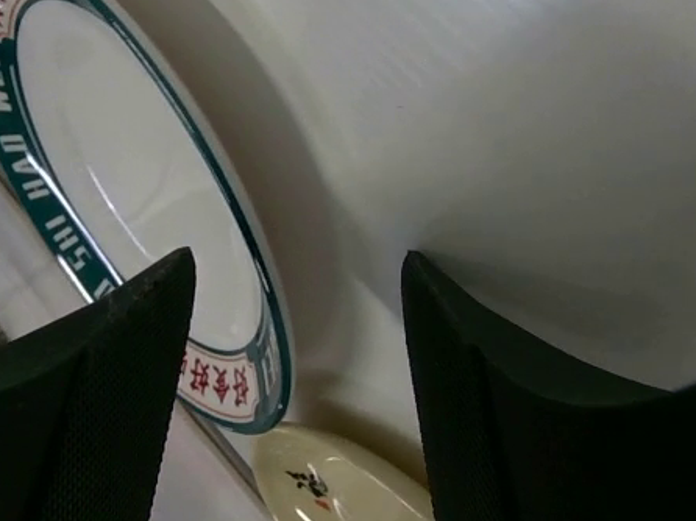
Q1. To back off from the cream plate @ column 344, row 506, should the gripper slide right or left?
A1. left

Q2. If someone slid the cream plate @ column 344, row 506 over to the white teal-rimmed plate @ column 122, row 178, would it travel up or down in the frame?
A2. up

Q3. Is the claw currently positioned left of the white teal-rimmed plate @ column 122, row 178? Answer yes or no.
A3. No

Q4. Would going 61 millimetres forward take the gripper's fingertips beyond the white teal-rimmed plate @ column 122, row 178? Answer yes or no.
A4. No

